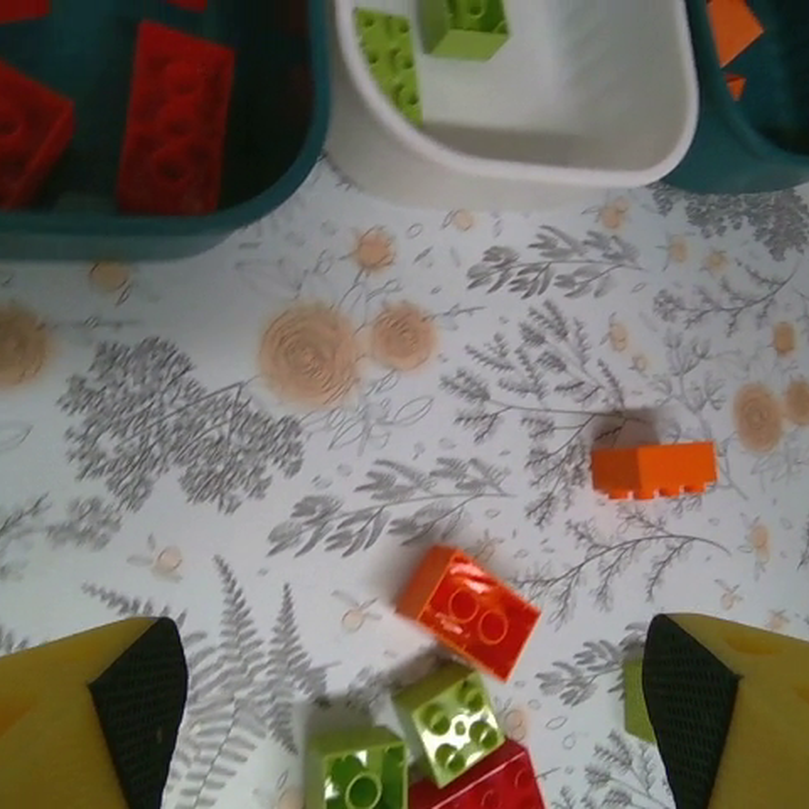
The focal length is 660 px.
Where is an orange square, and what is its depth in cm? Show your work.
Position in the image: (469, 612)
Opposite edges: (414, 570), (523, 649)
Apparent size = sqrt((523 - 414)^2 + (649 - 570)^2) = 135 px
Real size: about 5.3 cm
Depth = focal length * real size / apparent size = 660 * 5.3 / 135 = 25.9 cm
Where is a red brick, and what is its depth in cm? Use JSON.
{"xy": [474, 784], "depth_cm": 24.7}
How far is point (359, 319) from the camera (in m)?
0.27
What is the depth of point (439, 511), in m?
0.28
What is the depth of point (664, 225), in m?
0.35
